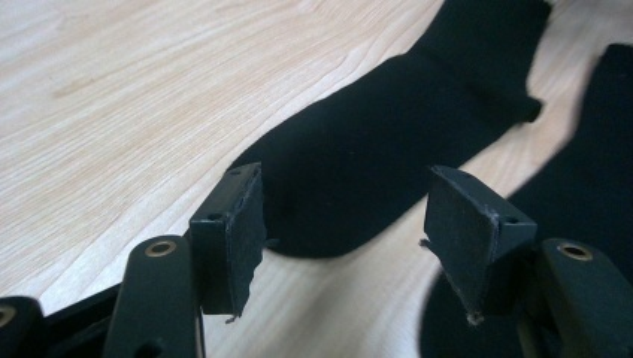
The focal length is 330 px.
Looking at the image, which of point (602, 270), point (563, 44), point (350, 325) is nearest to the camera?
point (602, 270)

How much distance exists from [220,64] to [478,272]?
7.48 inches

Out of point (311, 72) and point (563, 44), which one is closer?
point (311, 72)

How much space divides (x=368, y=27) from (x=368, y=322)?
0.20 metres

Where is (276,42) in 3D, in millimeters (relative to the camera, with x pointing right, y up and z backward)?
(-27, 93, -220)

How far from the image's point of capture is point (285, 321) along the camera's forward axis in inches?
5.28

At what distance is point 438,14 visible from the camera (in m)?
0.24

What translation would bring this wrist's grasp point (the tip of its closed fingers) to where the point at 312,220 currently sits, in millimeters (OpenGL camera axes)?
(-11, -12, -40)

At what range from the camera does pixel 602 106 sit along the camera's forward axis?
19.9 cm

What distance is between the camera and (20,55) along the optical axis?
0.664ft

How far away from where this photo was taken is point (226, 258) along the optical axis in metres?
0.07

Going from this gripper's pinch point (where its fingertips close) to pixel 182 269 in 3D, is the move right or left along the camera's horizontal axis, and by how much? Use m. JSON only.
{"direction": "left", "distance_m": 0.036}

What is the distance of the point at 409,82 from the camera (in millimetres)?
201

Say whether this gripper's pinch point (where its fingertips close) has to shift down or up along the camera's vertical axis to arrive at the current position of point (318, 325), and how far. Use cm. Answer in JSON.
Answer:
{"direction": "down", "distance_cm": 5.3}

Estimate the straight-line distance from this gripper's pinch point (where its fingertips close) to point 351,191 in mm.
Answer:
49

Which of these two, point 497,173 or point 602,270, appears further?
point 497,173

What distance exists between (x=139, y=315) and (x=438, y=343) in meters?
0.12

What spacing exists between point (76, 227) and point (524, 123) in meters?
0.25

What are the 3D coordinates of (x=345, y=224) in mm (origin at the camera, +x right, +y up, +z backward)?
(14, -21, -154)

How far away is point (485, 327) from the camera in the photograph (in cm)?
13.2

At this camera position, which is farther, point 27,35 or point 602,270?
point 27,35

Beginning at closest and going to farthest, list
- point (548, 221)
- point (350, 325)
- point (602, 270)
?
point (602, 270) → point (350, 325) → point (548, 221)

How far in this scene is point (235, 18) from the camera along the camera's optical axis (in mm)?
231

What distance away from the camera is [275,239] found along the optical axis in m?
0.15

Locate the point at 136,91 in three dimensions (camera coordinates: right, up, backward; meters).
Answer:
(-0.107, 0.052, -0.192)

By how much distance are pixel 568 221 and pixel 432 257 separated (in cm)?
7.4

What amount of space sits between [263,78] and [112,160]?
9.7 cm
